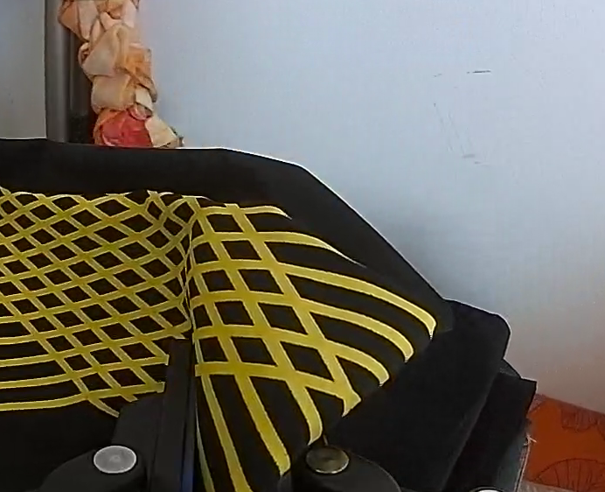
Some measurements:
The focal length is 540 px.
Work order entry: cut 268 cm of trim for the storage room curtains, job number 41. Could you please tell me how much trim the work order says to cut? The work order says to cut 268 cm of trim.
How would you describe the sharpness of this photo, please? Somewhat soft and grainy.
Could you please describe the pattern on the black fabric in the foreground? It has yellow lines that cross each other to form a lattice of diamond shapes.
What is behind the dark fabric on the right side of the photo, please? There is a plain, pale wall with a few small dark scuff marks behind it.
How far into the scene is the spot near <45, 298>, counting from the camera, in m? 0.147 meters
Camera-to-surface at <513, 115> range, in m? 0.295 meters
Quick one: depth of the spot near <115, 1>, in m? 0.266 meters
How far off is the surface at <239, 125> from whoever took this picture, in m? 0.362 meters
